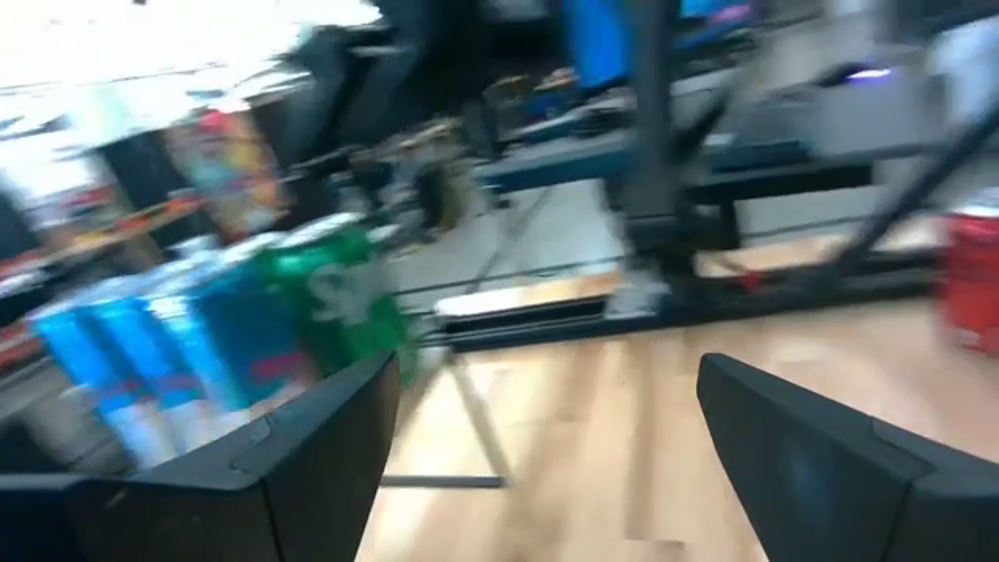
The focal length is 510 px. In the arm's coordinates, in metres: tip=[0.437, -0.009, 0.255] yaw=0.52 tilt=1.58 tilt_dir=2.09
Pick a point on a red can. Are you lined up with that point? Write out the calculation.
Red can: pixel (970, 286)
Going straight down, the gripper lands: below the image
Error right in the image ≈ 0.312 m
Error up in the image ≈ 0.270 m
Image right, in the arm's axes = (cos(yaw), sin(yaw)) = (cos(0.52), sin(0.52)) = (0.868, 0.497)
Image up, in the arm's axes = (-sin(yaw), cos(yaw)) = (-0.497, 0.868)
Move = error right × image right + error up × image up = 0.312 × (0.868, 0.497) + 0.270 × (-0.497, 0.868) = (0.137, 0.389) m
Target = tip + move = (0.437, -0.009) + (0.137, 0.389) = (0.574, 0.380) m
Distance to move = √(0.137² + 0.389²) = 0.412 m
Lined up (within 0.02 m)? 0.412 ≥ 0.02, so no
